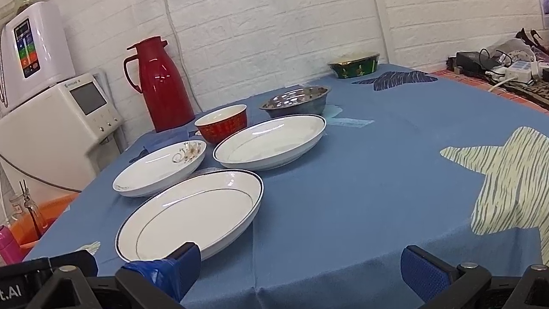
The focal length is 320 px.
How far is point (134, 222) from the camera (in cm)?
34.6
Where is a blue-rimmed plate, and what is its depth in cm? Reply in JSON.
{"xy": [191, 216], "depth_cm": 35.6}
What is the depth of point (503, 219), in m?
0.238
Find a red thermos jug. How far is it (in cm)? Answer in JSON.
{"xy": [160, 84], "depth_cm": 87.8}
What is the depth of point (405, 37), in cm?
102.4
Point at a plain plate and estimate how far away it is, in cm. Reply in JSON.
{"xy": [270, 142], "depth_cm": 51.9}
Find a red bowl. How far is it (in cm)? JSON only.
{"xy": [222, 123], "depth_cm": 56.4}
